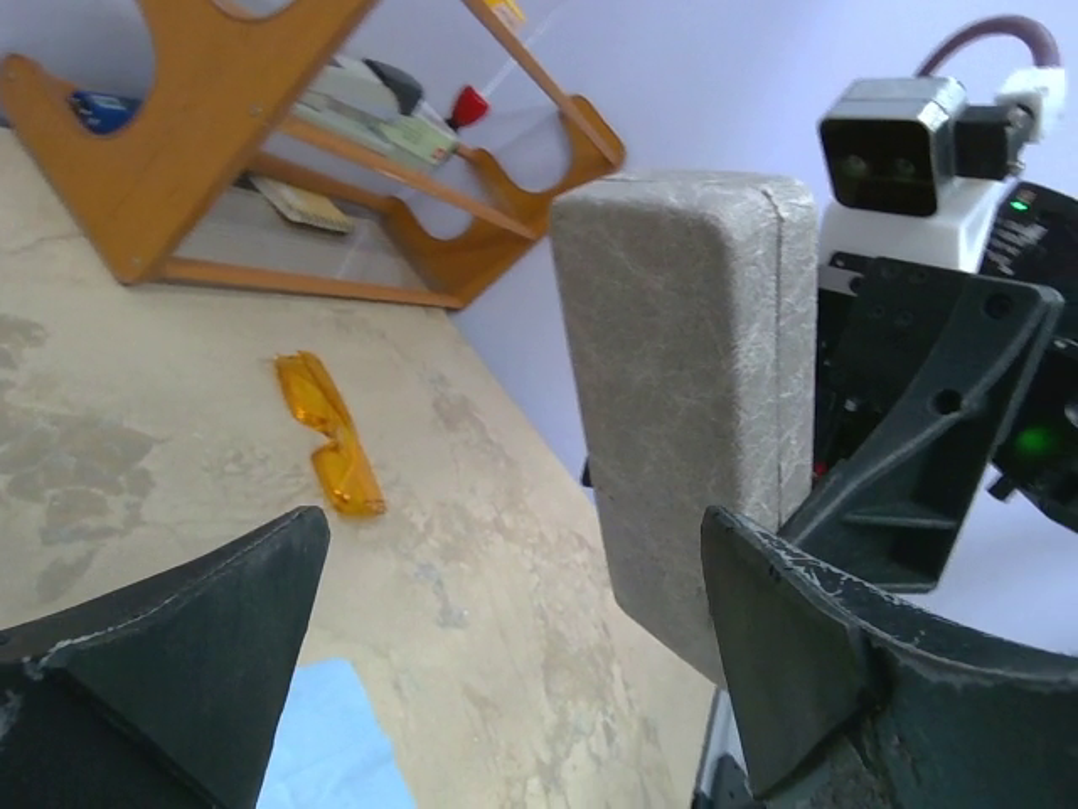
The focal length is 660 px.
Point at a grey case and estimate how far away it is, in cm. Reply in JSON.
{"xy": [686, 268], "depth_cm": 14.5}
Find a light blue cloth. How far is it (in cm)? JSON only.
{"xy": [330, 762], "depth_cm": 33.0}
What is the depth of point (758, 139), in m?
0.735
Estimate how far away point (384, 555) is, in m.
0.460
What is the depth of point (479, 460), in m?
0.652
